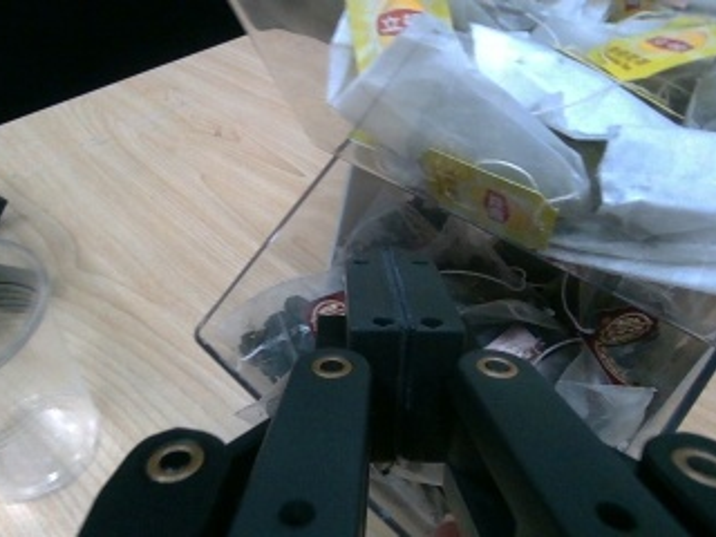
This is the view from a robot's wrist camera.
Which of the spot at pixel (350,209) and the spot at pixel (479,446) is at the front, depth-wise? The spot at pixel (479,446).
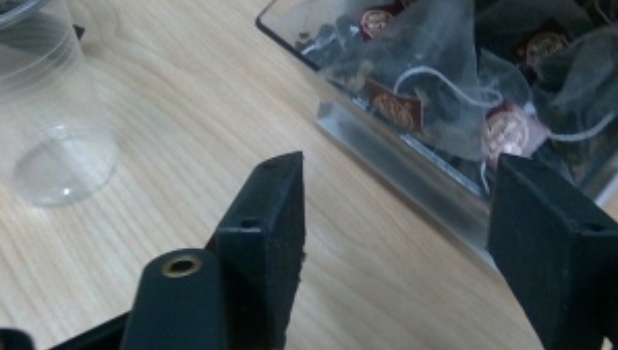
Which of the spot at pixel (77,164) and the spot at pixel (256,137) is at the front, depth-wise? The spot at pixel (77,164).
